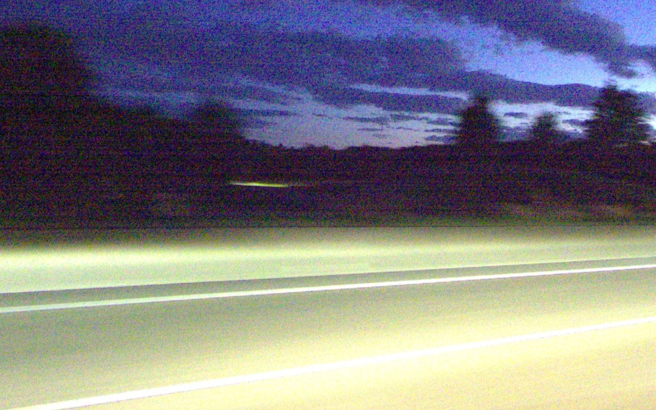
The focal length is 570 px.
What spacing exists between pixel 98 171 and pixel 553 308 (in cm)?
3625

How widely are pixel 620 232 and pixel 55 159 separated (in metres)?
33.1

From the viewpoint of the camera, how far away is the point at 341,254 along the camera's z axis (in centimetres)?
1045

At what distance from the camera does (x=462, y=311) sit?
7.10 metres

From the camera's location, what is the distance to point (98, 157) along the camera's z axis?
126 ft

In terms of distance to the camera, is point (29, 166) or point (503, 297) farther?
point (29, 166)

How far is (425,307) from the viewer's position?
24.4 feet

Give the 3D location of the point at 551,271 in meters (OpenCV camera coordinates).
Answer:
(4.42, 1.27, 10.94)

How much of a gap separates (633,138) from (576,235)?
72463mm

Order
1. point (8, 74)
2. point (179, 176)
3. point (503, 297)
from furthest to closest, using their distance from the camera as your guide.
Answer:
point (179, 176) → point (8, 74) → point (503, 297)

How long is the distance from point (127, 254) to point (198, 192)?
125ft

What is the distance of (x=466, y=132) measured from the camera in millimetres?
51586

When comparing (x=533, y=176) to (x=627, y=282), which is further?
(x=533, y=176)

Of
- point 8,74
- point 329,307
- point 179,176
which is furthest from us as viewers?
point 179,176

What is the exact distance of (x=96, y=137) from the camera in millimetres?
40818

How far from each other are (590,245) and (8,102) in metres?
35.3

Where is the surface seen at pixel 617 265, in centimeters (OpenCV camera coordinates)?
(633, 129, 1196)

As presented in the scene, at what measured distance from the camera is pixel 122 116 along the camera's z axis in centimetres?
4559

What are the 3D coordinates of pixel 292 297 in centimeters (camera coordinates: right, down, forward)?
(-48, 124, 808)

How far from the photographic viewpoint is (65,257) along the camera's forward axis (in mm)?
8572

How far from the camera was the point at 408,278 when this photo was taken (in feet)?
32.9

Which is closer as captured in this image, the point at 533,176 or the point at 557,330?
the point at 557,330

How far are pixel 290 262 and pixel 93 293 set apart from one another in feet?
10.4
